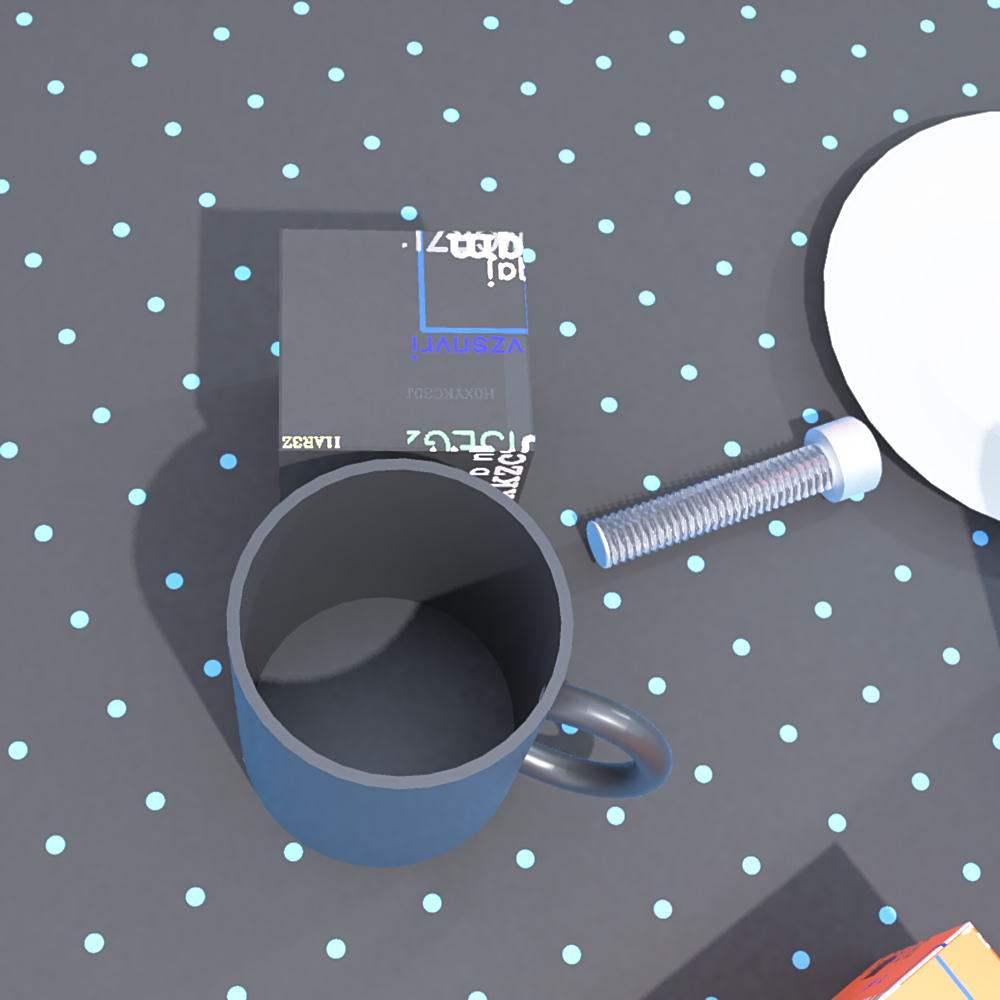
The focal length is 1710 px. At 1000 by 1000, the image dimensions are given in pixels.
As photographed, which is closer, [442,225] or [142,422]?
[142,422]

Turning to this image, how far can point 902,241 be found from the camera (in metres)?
0.584

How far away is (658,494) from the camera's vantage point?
550mm

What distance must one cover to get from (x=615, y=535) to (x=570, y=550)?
0.072 feet

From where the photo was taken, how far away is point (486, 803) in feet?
1.506

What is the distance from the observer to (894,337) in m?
0.570

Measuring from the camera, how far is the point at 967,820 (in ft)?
1.706

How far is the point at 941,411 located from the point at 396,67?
222mm

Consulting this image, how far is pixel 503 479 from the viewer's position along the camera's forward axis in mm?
468

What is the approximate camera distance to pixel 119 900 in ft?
1.589

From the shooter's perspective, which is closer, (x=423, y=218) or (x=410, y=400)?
(x=410, y=400)

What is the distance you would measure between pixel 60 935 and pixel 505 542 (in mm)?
170

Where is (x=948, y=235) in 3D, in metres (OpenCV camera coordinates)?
(0.155, -0.092, 0.593)

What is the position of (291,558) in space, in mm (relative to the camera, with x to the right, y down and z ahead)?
(-56, 16, 456)

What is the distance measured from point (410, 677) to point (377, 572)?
0.117 ft

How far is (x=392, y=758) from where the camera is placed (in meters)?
0.504

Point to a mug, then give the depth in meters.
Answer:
(410,664), 0.515 meters

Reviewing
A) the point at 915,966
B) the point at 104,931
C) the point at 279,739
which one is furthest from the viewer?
the point at 104,931
